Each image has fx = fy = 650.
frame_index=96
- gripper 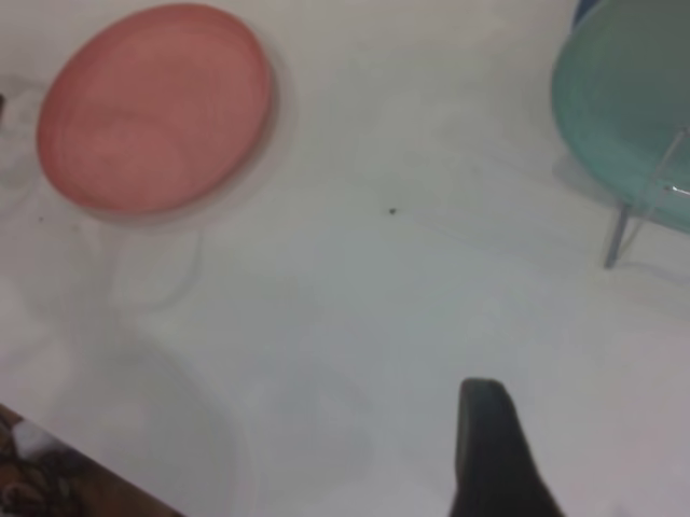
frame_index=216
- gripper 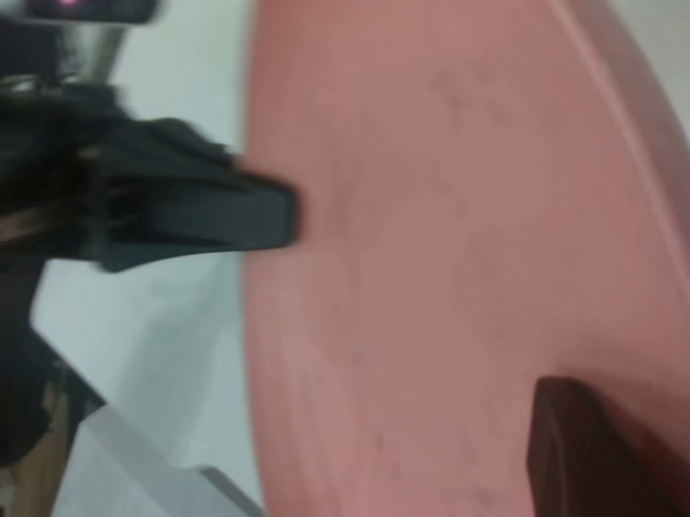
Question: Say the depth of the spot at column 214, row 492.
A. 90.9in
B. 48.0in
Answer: B.

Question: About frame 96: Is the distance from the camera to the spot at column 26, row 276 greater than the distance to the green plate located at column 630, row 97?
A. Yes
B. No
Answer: A.

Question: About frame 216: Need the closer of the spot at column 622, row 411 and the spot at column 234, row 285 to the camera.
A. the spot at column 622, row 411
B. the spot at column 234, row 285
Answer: A.

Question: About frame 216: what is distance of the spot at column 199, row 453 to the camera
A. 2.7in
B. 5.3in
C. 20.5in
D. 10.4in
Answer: C.

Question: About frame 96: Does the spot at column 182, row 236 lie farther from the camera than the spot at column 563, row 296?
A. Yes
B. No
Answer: A.

